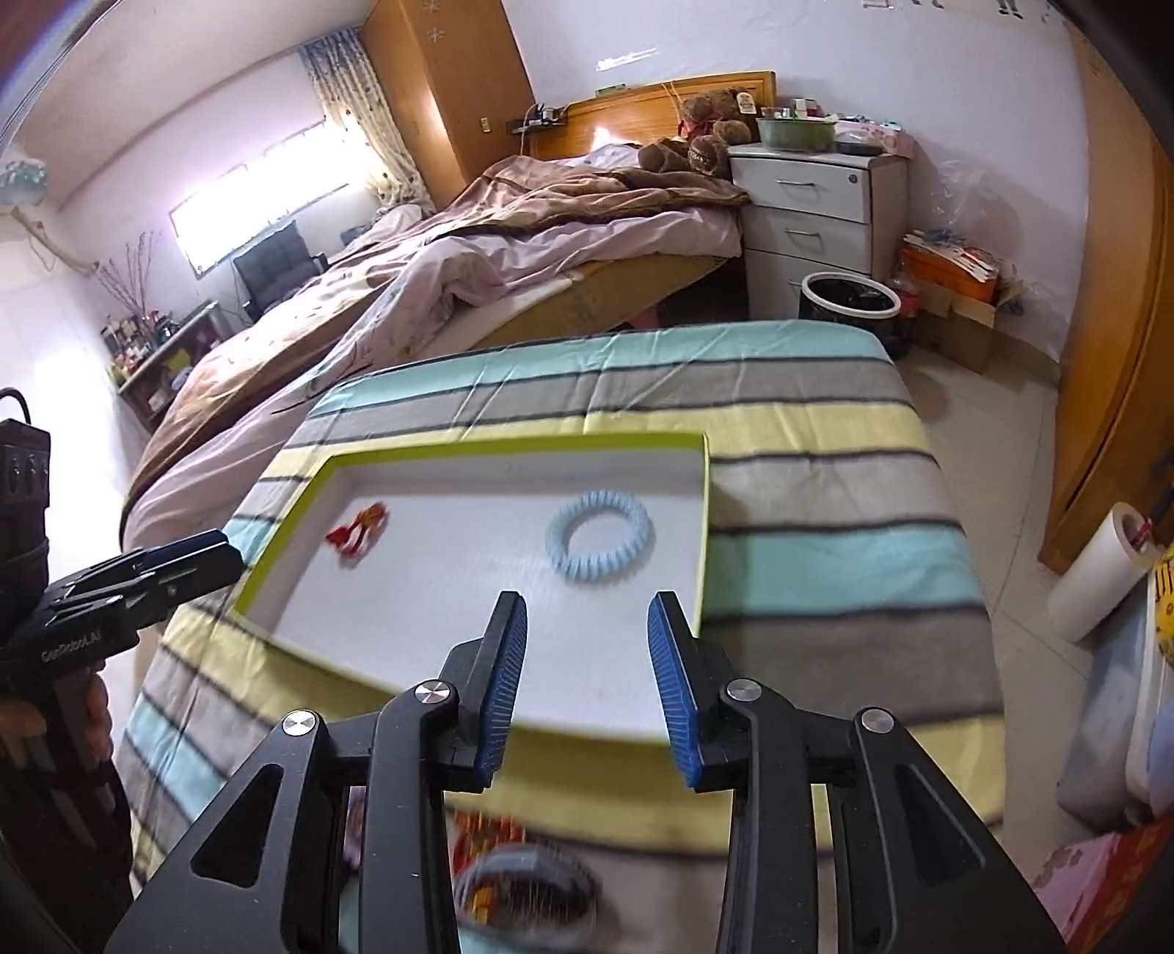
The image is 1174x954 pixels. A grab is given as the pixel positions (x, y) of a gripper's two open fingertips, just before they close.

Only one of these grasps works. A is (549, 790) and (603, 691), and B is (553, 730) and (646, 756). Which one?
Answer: A

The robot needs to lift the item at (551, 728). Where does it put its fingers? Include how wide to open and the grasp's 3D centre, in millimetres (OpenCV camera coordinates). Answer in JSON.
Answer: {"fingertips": [[594, 773], [603, 713]], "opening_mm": 25, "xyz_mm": [6, 97, 156]}

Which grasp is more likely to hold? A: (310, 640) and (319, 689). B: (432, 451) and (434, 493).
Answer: B

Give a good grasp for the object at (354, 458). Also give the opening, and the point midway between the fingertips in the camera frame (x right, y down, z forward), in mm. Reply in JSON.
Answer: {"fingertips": [[318, 700], [354, 647]], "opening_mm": 38, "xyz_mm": [-134, 98, 204]}

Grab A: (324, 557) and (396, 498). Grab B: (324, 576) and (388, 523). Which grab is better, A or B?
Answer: A

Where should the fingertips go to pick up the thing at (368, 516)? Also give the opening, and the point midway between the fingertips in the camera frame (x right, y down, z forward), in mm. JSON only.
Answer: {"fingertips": [[328, 552], [393, 506]], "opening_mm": 59, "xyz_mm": [-154, 25, 284]}

